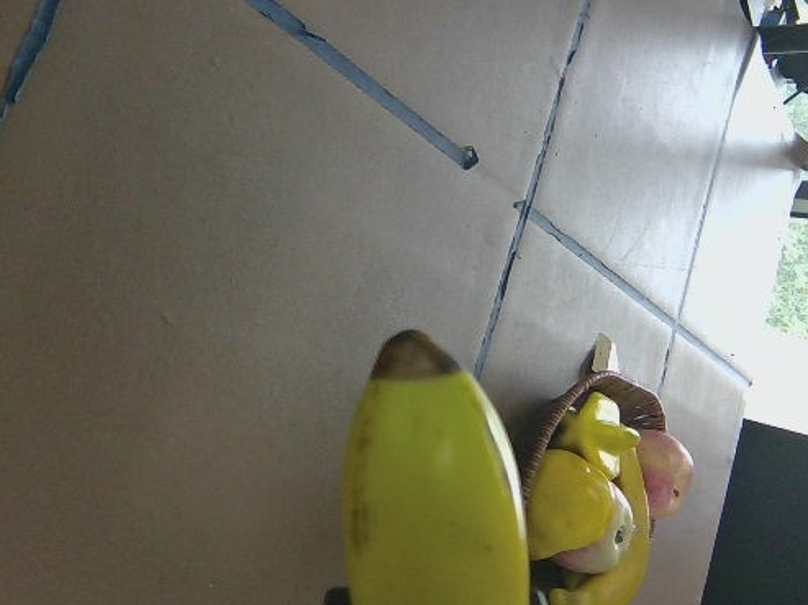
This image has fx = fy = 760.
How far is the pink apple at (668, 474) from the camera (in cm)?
70.3
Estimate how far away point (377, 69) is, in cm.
45.6
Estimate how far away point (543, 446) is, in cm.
59.3
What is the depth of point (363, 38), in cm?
44.3
